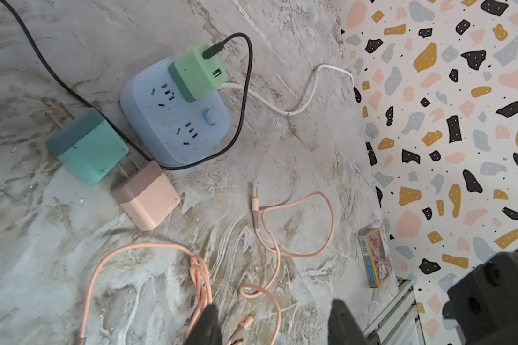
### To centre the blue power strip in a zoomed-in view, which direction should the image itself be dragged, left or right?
right

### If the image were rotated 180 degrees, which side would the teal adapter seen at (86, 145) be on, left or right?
right

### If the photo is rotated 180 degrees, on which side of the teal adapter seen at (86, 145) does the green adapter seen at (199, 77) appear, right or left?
left

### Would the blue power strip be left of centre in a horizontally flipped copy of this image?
no

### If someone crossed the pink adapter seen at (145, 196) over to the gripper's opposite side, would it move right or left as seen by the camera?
right

